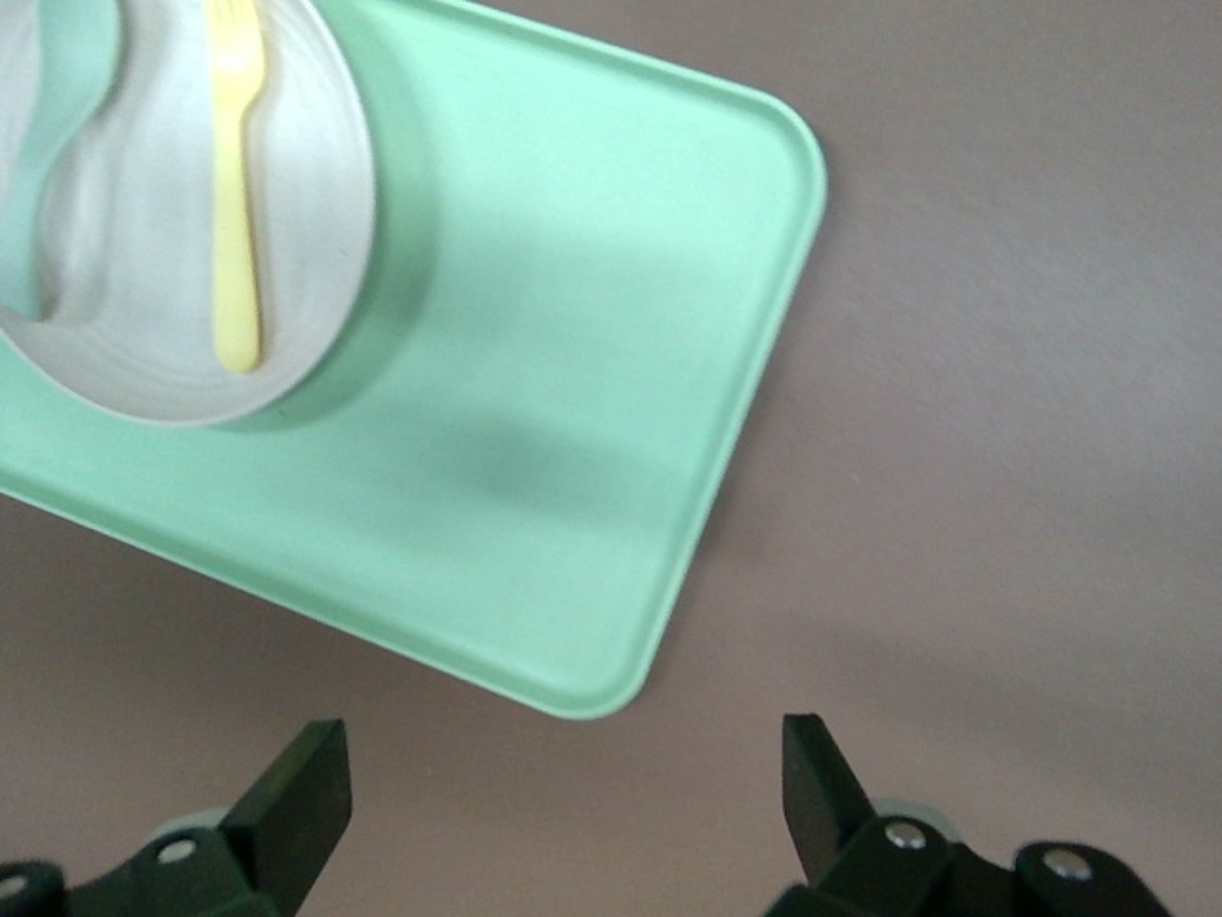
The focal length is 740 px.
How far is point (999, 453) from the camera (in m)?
0.280
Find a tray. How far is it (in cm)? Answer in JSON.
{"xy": [482, 491], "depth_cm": 31.9}
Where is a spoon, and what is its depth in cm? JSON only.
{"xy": [86, 58], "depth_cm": 28.8}
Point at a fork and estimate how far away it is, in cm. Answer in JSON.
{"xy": [235, 33], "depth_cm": 28.0}
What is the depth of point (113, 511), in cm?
35.5
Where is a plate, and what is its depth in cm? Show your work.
Location: (121, 339)
Opposite edges: (67, 151), (364, 267)
Span in the image = sqrt((364 - 67)^2 + (267 - 151)^2) = 319 px
Real span ≈ 13.5 cm
Depth = focal length * real span / span in the image = 740 * 13.5 / 319 = 31.3 cm
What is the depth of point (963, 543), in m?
0.290
